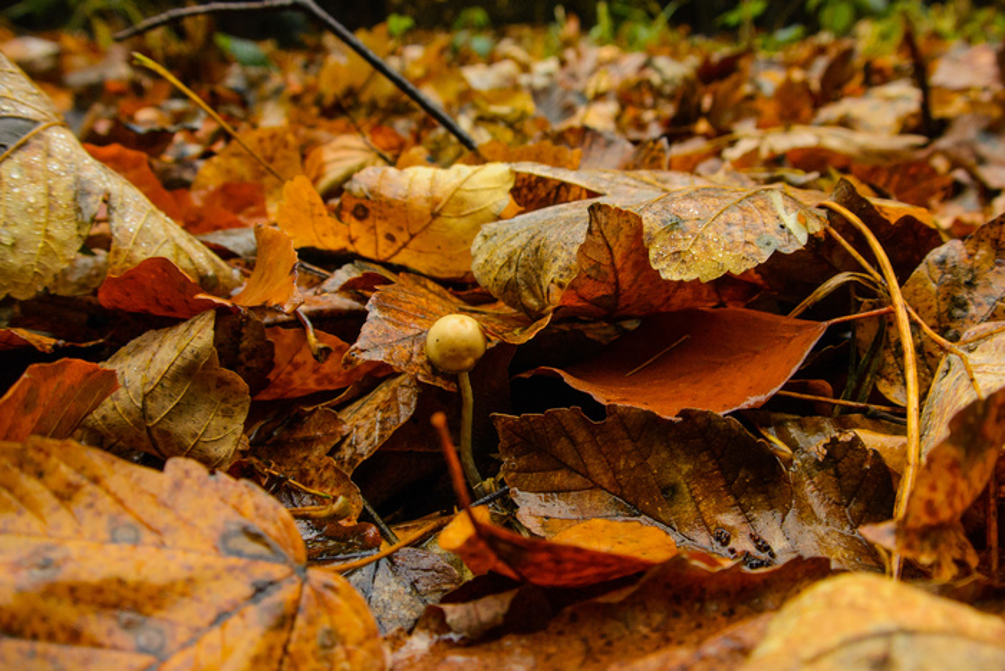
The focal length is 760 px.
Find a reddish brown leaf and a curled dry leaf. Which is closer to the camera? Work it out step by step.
Reddish brown leaf: pixel (698, 361), depth ≈ 17.5 cm
Curled dry leaf: pixel (694, 483), depth ≈ 15.0 cm
Depths: 15.0 < 17.5
Closer: curled dry leaf
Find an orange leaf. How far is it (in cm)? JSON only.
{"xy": [534, 556], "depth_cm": 12.0}
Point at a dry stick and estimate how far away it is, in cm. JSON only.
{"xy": [906, 354], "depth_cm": 16.0}
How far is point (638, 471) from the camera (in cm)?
15.2
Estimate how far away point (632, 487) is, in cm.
15.1
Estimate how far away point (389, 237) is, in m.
0.221
